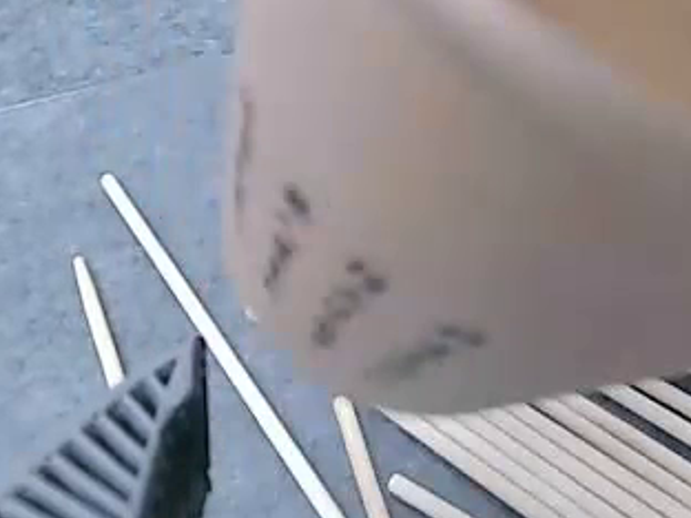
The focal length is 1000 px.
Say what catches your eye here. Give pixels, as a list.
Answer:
- cup [583,100]

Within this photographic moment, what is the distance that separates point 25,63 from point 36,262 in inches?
3.19

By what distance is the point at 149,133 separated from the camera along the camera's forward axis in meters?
0.315

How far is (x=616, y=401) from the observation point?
26.0cm

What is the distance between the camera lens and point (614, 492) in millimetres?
247

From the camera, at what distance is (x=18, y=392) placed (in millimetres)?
269

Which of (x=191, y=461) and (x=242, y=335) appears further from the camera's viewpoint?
(x=242, y=335)

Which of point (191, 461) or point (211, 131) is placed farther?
point (211, 131)

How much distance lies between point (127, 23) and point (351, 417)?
0.165 meters

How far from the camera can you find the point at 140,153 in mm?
311

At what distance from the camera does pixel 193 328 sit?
10.96 inches

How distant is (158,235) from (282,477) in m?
0.083

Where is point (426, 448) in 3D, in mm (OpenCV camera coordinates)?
(20, 47, 257)

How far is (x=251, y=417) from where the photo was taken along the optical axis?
263 mm

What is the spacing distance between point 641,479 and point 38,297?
6.57 inches

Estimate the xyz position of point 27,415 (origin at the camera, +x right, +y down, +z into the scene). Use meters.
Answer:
(-0.084, 0.042, 0.265)

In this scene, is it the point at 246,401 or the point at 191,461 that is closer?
the point at 191,461

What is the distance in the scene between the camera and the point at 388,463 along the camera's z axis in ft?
0.836
